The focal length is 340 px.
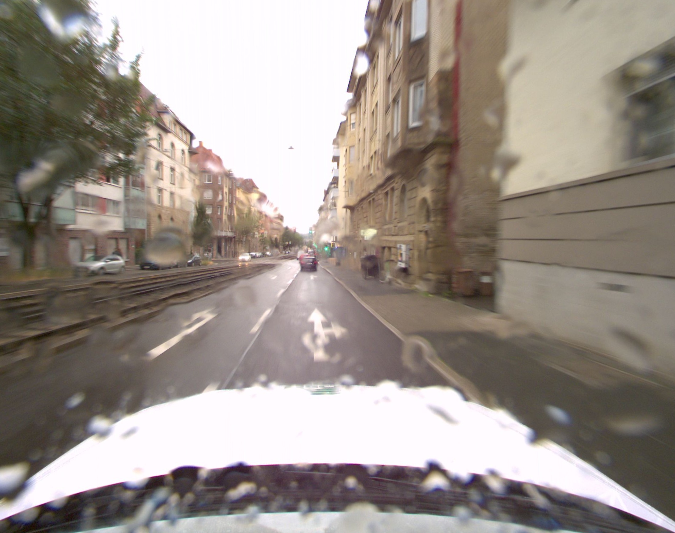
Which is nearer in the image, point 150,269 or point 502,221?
point 502,221

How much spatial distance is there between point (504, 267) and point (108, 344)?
25.6ft

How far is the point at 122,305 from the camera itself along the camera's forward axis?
10020 millimetres

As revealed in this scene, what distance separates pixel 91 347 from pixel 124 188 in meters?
32.9

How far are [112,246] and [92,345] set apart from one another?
30.8m

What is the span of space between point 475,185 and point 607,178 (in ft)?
24.5

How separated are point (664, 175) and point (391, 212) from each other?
15.4 m

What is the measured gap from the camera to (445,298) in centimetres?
1128

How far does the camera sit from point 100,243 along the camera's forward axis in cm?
2850

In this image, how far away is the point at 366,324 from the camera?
7.63 m

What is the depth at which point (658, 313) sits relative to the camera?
14.7ft

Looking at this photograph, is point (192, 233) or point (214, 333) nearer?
point (214, 333)

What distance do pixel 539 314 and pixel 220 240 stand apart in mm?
70953

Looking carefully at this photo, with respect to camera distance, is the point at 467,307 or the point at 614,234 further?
the point at 467,307

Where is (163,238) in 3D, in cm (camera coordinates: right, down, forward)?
(-2209, -348, 4138)

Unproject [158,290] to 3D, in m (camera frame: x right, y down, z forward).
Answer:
(-7.45, 0.95, 13.58)

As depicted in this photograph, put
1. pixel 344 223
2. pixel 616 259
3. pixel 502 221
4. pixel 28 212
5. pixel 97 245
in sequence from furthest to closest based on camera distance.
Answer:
pixel 344 223 > pixel 97 245 > pixel 28 212 > pixel 502 221 > pixel 616 259

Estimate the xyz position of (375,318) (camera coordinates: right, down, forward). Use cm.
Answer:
(82, 119, 817)

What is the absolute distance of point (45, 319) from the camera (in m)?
7.46

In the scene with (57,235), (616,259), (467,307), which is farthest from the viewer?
(57,235)

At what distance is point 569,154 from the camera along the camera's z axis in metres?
5.86

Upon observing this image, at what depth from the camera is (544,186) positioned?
20.8 ft

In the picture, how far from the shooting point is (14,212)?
1902 centimetres
